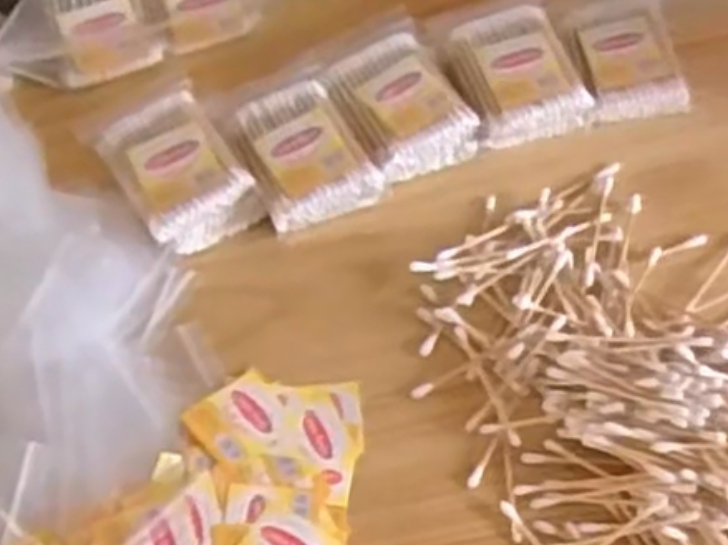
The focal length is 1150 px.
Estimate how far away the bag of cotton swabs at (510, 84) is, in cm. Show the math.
Edge pixels: (490, 11), (551, 137)
Real span ~ 7.6 cm
Span in pixels = sqrt((551 - 490)**2 + (137 - 11)**2) = 140 px
Depth = focal length * real span / span in pixels = 1150 * 7.6 / 140 = 62.4 cm
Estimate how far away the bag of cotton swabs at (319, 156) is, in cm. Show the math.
Edge pixels: (282, 86), (333, 219)
Real span ~ 7.4 cm
Span in pixels = sqrt((333 - 282)**2 + (219 - 86)**2) = 142 px
Depth = focal length * real span / span in pixels = 1150 * 7.4 / 142 = 59.9 cm
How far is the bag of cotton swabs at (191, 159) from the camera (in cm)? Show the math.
Edge pixels: (139, 107), (223, 240)
Real span ~ 8.1 cm
Span in pixels = sqrt((223 - 139)**2 + (240 - 107)**2) = 157 px
Depth = focal length * real span / span in pixels = 1150 * 8.1 / 157 = 59.3 cm
